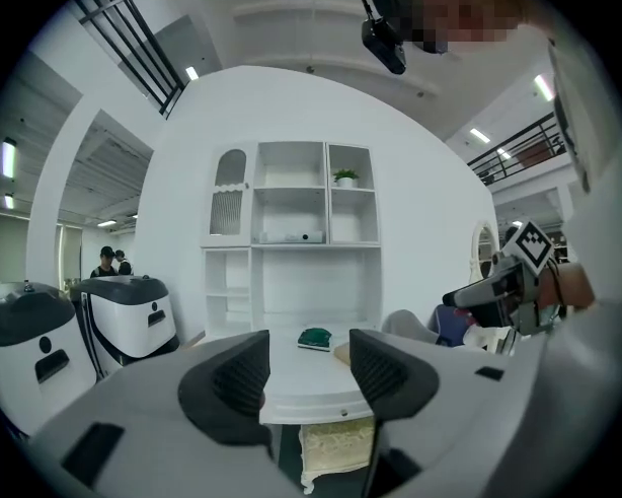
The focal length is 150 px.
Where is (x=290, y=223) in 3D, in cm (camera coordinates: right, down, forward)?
(-14.2, -17.4, 103.1)

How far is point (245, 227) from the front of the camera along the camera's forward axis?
2.480ft

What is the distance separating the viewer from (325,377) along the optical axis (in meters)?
0.46

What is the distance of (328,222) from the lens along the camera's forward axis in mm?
795

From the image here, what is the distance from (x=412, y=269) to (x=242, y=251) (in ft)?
3.91

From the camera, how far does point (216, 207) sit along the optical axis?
0.77 metres

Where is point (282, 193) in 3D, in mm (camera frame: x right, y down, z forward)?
(-169, -329, 865)

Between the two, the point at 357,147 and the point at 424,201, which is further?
the point at 424,201

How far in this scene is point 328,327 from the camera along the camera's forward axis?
921mm

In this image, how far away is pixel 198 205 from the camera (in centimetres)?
100.3

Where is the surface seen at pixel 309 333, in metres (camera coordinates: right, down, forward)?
(-0.008, 0.421, 0.702)

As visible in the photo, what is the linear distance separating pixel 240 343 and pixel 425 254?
4.536ft

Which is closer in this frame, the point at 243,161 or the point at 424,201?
the point at 243,161

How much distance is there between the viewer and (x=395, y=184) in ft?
3.59

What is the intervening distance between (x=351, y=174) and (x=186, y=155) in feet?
4.69

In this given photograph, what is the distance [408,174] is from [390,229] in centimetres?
55.1

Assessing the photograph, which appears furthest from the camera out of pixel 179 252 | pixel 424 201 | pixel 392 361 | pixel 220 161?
pixel 424 201

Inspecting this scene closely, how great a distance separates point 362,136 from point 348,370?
1.61 metres

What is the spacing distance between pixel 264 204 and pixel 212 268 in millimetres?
539

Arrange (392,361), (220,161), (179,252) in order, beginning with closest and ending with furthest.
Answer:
(392,361)
(220,161)
(179,252)

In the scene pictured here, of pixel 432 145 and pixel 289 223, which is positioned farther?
pixel 432 145

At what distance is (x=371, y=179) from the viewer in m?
0.85

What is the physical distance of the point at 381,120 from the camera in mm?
1155
